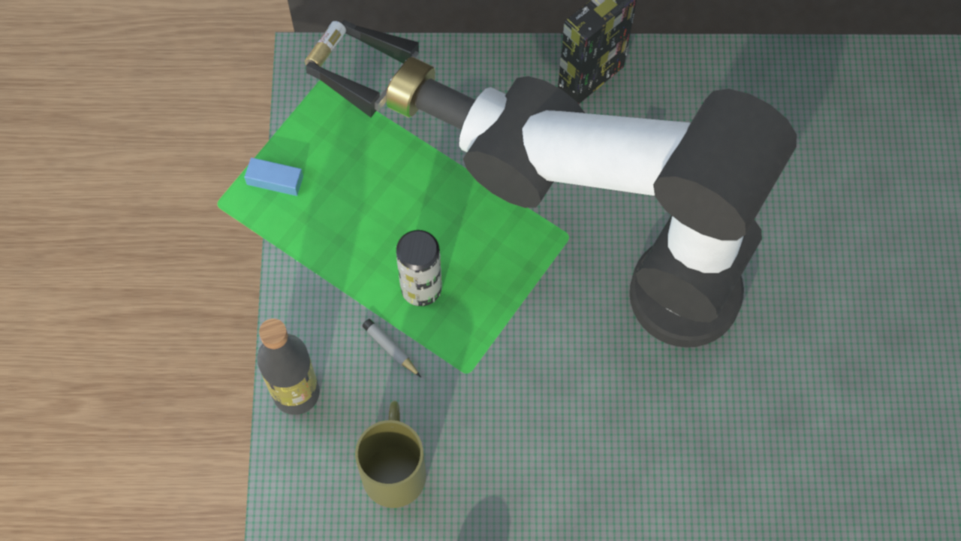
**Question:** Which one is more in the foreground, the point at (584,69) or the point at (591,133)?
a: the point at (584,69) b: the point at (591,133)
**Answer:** b

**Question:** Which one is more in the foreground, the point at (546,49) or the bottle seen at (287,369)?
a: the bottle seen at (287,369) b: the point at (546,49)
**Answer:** a

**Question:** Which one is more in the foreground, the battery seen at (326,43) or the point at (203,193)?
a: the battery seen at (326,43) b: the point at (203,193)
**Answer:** a

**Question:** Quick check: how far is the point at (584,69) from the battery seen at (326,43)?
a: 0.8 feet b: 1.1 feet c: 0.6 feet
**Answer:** b

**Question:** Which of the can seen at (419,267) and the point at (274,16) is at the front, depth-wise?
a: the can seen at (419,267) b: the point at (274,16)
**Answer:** a

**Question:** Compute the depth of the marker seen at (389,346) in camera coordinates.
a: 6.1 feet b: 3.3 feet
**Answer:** a

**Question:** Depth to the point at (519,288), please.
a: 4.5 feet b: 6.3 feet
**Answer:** b

